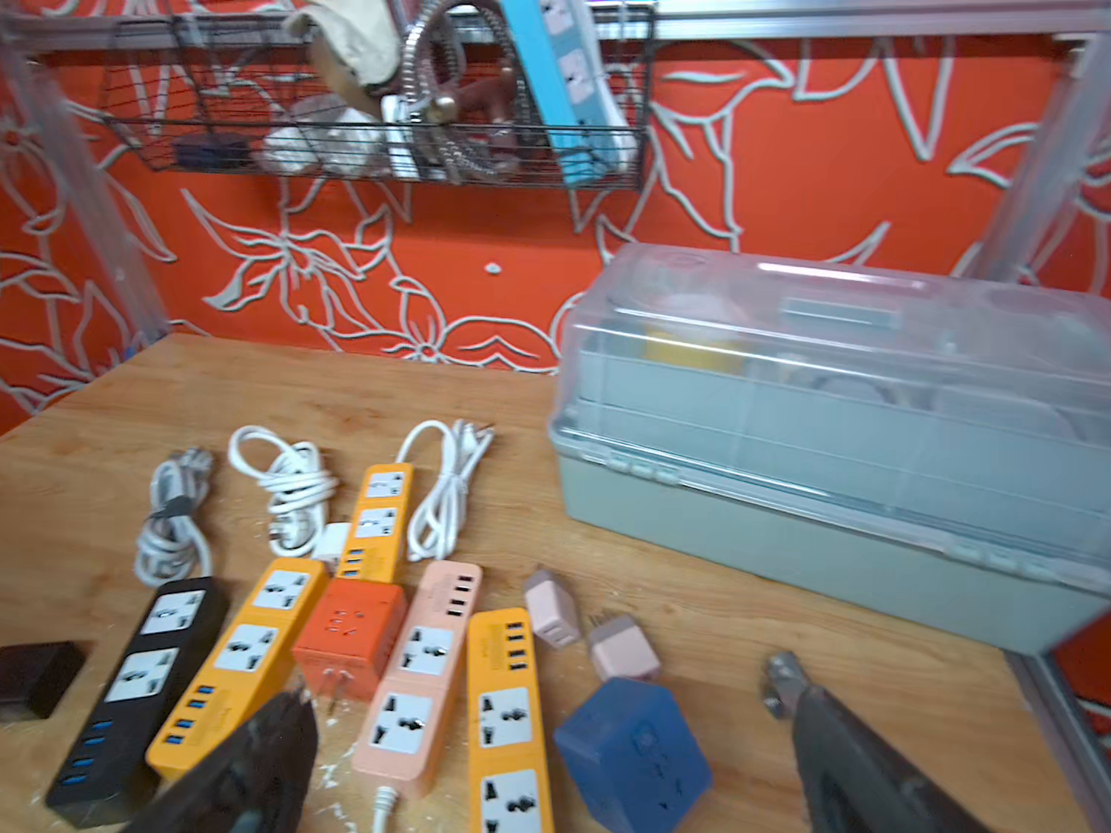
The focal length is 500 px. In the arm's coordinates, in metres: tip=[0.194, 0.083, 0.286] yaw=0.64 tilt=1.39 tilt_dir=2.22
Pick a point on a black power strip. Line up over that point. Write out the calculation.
Black power strip: at (102, 787)
Where the gripper would land: below the image
Offset right in the image ≈ -0.285 m
Offset up in the image ≈ 0.075 m
Image right, in the arm's axes = (cos(yaw), sin(yaw)) = (cos(0.64), sin(0.64)) = (0.802, 0.597)
Image up, in the arm's axes = (-sin(yaw), cos(yaw)) = (-0.597, 0.802)
Move = offset right × image right + offset up × image up = -0.285 × (0.802, 0.597) + 0.075 × (-0.597, 0.802) = (-0.273, -0.110) m
New position = tip + move = (0.194, 0.083) + (-0.273, -0.110) = (-0.079, -0.027) m
Length of the move = √((-0.273)² + (-0.110)²) = 0.294 m
Lined up to begin with (within 0.02 m)? 0.294 ≥ 0.02, so no
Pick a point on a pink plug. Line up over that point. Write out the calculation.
Pink plug: at (546, 599)
Where the gripper would land: below the image
Offset right in the image ≈ -0.009 m
Offset up in the image ≈ 0.197 m
Image right, in the arm's axes = (cos(yaw), sin(yaw)) = (cos(0.64), sin(0.64)) = (0.802, 0.597)
Image up, in the arm's axes = (-sin(yaw), cos(yaw)) = (-0.597, 0.802)
Move = offset right × image right + offset up × image up = -0.009 × (0.802, 0.597) + 0.197 × (-0.597, 0.802) = (-0.125, 0.153) m
New position = tip + move = (0.194, 0.083) + (-0.125, 0.153) = (0.069, 0.236) m
Length of the move = √((-0.125)² + 0.153²) = 0.198 m
Lined up to begin with (within 0.02 m)? 0.198 ≥ 0.02, so no
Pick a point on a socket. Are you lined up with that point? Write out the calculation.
Socket: at (423, 670)
Where the gripper would land: below the image
Offset right in the image ≈ -0.098 m
Offset up in the image ≈ 0.148 m
Image right, in the arm's axes = (cos(yaw), sin(yaw)) = (cos(0.64), sin(0.64)) = (0.802, 0.597)
Image up, in the arm's axes = (-sin(yaw), cos(yaw)) = (-0.597, 0.802)
Move = offset right × image right + offset up × image up = -0.098 × (0.802, 0.597) + 0.148 × (-0.597, 0.802) = (-0.167, 0.060) m
New position = tip + move = (0.194, 0.083) + (-0.167, 0.060) = (0.027, 0.143) m
Length of the move = √((-0.167)² + 0.060²) = 0.177 m
Lined up (within 0.02 m)? 0.177 ≥ 0.02, so no
